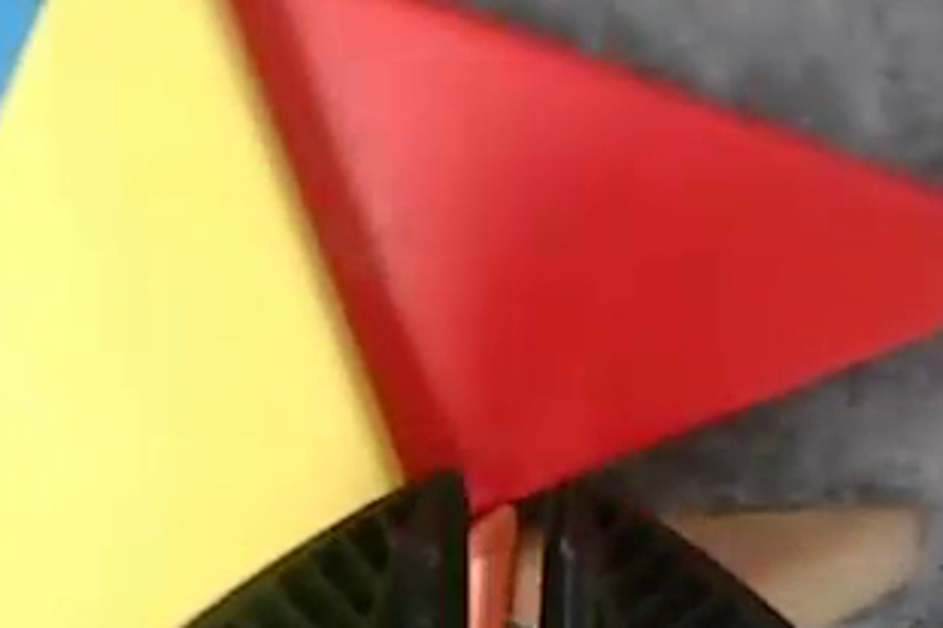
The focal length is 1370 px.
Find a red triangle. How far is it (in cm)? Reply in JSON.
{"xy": [586, 259], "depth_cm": 12.5}
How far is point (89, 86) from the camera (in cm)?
11.6
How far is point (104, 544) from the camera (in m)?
0.127
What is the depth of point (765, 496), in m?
0.137
